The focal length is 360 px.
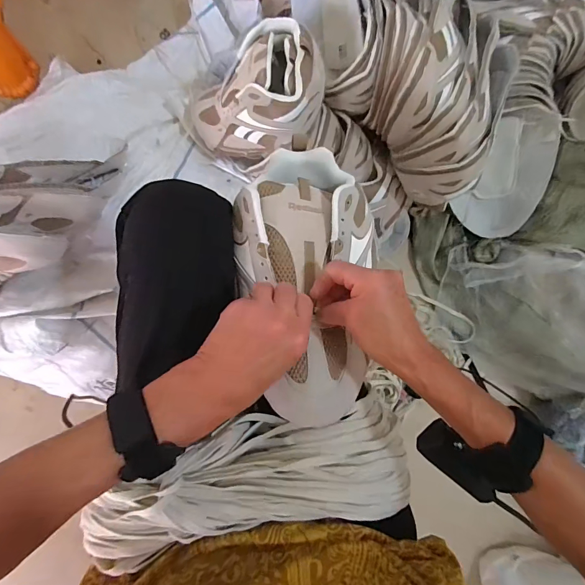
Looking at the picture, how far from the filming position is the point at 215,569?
12.04 inches

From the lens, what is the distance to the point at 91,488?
0.719 feet

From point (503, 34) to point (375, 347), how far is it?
0.63 meters

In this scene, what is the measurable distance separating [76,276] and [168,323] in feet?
1.27

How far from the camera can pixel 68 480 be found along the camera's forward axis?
21.1cm

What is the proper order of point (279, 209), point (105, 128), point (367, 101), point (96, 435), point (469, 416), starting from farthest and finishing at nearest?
point (105, 128) > point (367, 101) > point (279, 209) > point (469, 416) > point (96, 435)

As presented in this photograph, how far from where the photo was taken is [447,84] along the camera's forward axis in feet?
1.60

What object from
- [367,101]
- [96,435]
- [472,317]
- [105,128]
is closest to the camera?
[96,435]

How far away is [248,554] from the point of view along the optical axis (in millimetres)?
312

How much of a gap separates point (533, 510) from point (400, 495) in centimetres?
12.2

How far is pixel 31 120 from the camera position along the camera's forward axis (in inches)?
24.05

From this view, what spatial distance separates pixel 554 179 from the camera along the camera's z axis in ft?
2.03

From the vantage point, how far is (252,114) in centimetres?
54.0

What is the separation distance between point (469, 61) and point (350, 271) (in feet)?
1.35

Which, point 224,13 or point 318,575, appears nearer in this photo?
point 318,575

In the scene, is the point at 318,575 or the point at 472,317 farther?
the point at 472,317

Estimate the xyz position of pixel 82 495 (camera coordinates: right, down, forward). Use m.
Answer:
(-0.121, 0.118, 0.217)

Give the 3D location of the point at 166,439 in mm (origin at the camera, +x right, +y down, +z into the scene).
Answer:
(-78, 92, 231)

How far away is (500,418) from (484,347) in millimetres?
506

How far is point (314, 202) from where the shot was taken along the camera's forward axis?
0.34m

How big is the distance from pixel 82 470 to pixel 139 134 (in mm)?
595

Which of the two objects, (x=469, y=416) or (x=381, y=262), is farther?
(x=381, y=262)

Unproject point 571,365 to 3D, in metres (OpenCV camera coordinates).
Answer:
(0.487, 0.126, 0.603)
